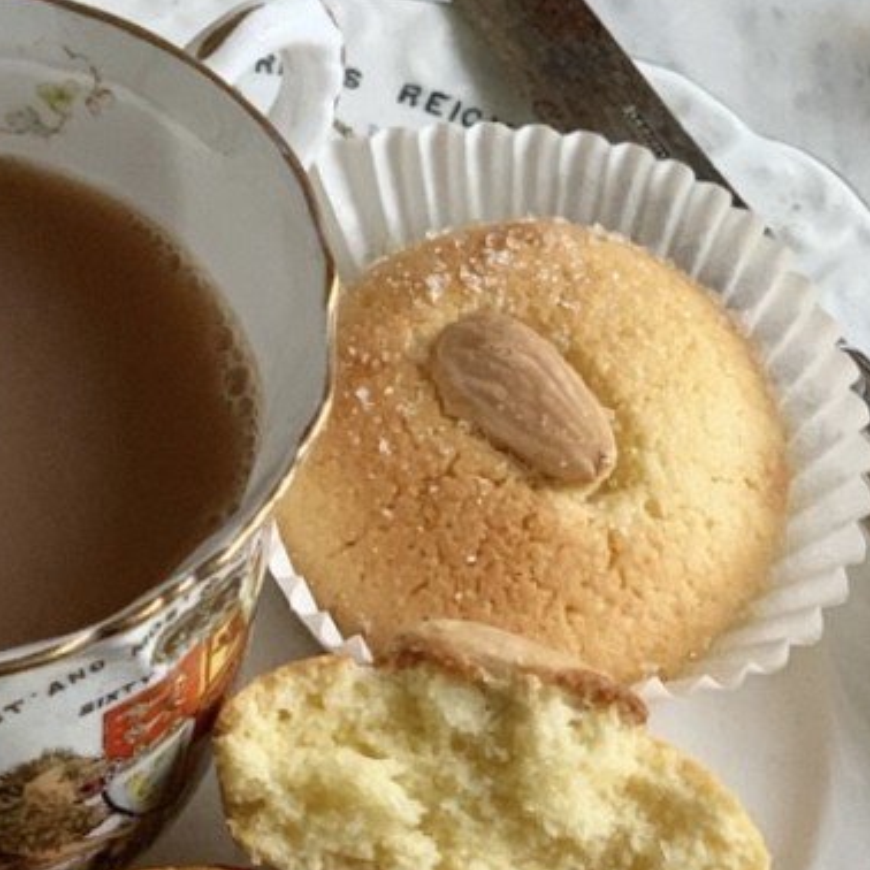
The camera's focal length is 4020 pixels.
1. please estimate depth for the white paper cupcake case seen at column 689, row 238
A: 0.689 m
B: 0.418 m
B
2. Estimate the camera's range to the surface at column 767, row 664.
A: 0.081 m
B: 0.230 m
C: 0.387 m
D: 0.137 m
C
3. In three-dimensional space, how far apart are the surface at column 659, row 272 and the white paper cupcake case seen at column 689, row 238?
0.011 m
4. Let me know the depth of the surface at column 659, row 272.
A: 0.409 m
B: 0.663 m
A
5. Tell me how far into the scene the surface at column 295, row 560 sits, measured from the camera.
A: 0.397 m
B: 0.181 m
A
6. Need depth of the surface at column 307, row 859 from the camera.
A: 0.187 m
B: 0.369 m
B
7. Tell me the distance between the surface at column 307, row 859 and the surface at column 767, row 664.
A: 0.031 m
B: 0.084 m
C: 0.138 m
D: 0.051 m
D
